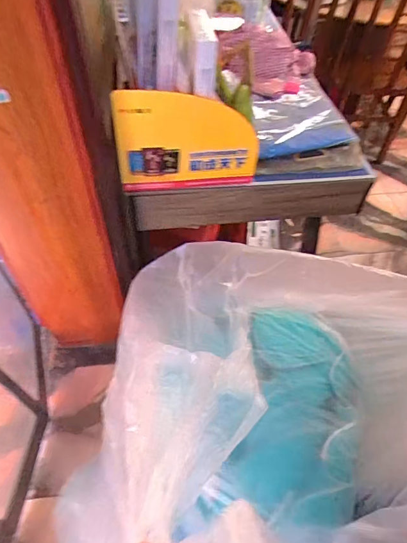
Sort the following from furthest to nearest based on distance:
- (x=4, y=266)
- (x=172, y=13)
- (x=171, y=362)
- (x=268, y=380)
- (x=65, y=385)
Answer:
1. (x=65, y=385)
2. (x=4, y=266)
3. (x=172, y=13)
4. (x=268, y=380)
5. (x=171, y=362)

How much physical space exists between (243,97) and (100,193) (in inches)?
15.13

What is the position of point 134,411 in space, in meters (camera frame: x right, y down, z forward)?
(-0.079, 0.159, 0.431)

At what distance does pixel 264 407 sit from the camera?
0.46m

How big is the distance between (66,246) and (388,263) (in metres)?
1.44

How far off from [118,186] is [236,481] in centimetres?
61.1

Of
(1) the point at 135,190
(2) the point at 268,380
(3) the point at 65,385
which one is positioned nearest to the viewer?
(2) the point at 268,380

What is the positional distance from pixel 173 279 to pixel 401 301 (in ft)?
1.32

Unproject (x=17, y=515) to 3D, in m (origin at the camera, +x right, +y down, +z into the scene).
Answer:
(-0.529, 0.692, 1.081)

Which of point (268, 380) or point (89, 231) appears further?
point (89, 231)

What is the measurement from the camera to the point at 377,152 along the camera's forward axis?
7.576 ft

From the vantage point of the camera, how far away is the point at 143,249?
1009 mm

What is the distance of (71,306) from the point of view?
1.19m

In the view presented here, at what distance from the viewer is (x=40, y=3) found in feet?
1.73

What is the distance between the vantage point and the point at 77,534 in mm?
515

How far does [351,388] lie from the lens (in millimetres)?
675

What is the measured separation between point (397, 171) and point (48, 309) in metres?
1.95

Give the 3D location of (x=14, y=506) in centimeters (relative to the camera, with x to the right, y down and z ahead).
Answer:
(-54.1, 66.7, 108.3)

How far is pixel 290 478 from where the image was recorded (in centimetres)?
58.3

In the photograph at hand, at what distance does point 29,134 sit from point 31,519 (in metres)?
1.05

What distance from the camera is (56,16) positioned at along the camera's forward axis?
1.726ft

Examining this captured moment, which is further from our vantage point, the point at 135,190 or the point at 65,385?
the point at 65,385
